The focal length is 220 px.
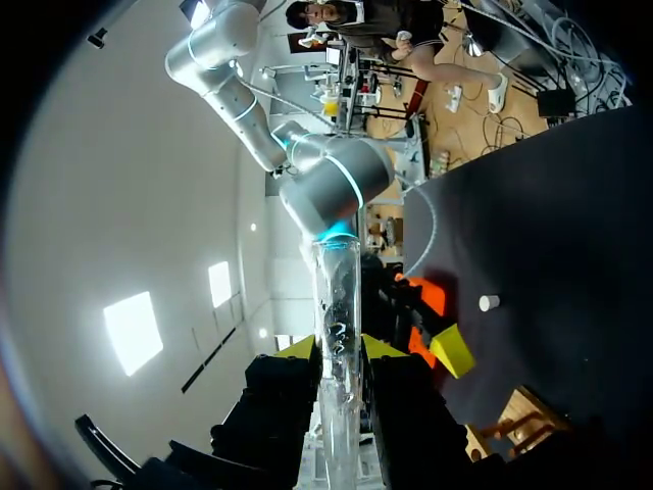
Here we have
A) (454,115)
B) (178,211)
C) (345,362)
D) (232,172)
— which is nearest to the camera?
(345,362)

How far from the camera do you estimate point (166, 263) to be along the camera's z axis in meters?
1.73

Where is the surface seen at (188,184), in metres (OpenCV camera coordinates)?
(-1.800, -0.865, 2.064)

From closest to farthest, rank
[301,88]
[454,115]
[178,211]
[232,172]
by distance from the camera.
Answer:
[454,115]
[178,211]
[232,172]
[301,88]

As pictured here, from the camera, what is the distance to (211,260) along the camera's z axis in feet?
8.91

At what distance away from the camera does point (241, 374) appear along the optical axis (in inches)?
124.57

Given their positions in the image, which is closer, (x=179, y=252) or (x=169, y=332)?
(x=169, y=332)

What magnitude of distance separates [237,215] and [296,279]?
2.26m

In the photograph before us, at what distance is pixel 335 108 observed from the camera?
3796 mm

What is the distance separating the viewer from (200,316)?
2292 millimetres

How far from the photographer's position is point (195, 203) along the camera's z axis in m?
2.26

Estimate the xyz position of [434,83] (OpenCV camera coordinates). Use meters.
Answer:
(0.899, -1.604, 1.381)

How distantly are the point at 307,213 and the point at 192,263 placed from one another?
8.469ft

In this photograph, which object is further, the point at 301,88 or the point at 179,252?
the point at 301,88

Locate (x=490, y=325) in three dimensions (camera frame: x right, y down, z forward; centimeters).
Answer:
(22.9, 10.4, 25.4)

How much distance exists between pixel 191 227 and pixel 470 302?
9.161 feet

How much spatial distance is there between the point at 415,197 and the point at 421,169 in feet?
5.01

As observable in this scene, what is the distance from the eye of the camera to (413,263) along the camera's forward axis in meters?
0.57

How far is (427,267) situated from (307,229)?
317 mm

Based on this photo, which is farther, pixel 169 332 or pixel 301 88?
pixel 301 88

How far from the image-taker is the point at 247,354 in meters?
3.61

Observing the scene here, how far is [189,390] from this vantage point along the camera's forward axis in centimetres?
167.2

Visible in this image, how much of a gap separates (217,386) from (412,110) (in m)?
4.27
